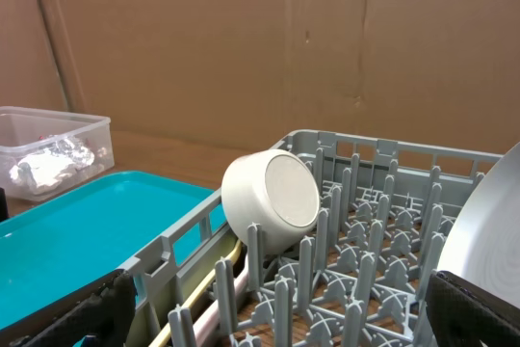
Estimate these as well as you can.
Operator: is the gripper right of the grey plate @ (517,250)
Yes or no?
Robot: No
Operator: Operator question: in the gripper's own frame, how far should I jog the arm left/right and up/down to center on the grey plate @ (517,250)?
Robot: Move 17.8 centimeters right and 7.9 centimeters down.
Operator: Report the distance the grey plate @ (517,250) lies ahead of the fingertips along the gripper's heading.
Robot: Around 11.7 centimeters forward.
